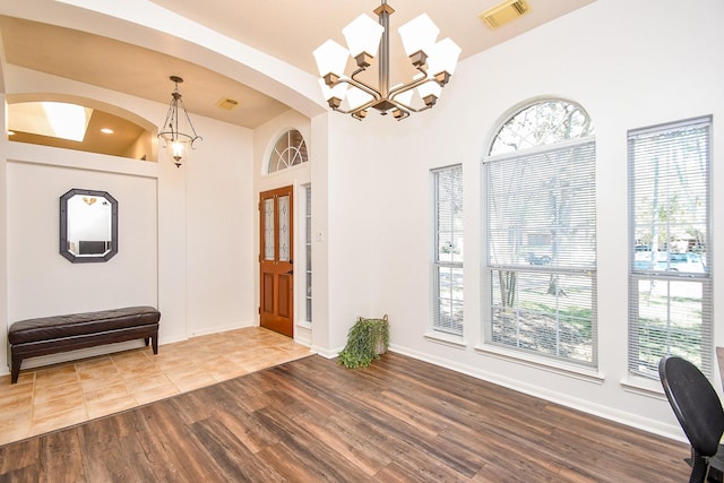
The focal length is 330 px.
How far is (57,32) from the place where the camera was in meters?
3.01

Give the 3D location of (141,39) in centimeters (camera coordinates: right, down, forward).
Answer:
(-184, -169, 278)

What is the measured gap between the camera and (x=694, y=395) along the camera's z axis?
1.29 m

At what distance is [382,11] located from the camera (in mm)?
2127

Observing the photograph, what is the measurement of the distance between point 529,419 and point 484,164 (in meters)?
2.35

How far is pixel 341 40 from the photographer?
10.5ft

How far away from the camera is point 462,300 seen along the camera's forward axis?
3672mm

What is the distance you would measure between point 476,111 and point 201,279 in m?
4.45

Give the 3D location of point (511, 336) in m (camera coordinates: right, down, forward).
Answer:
(1.49, 0.94, 3.31)

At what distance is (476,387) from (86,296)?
470 centimetres

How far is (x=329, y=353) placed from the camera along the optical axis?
405 centimetres

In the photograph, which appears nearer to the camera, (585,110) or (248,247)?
(585,110)

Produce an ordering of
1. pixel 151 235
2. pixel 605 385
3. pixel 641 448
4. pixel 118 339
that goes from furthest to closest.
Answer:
pixel 151 235 → pixel 118 339 → pixel 605 385 → pixel 641 448

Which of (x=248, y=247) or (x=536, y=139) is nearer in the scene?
(x=536, y=139)

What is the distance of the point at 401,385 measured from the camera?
3.28 meters

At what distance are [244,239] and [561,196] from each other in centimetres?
459

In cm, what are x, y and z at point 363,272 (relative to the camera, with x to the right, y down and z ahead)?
(2, 40, 441)

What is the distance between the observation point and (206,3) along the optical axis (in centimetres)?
269

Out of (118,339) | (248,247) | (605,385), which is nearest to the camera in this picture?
(605,385)

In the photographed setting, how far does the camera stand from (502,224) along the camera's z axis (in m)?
3.35

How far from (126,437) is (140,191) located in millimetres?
3265

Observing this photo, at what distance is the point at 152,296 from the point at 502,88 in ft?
16.6

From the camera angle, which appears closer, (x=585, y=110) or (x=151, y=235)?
(x=585, y=110)
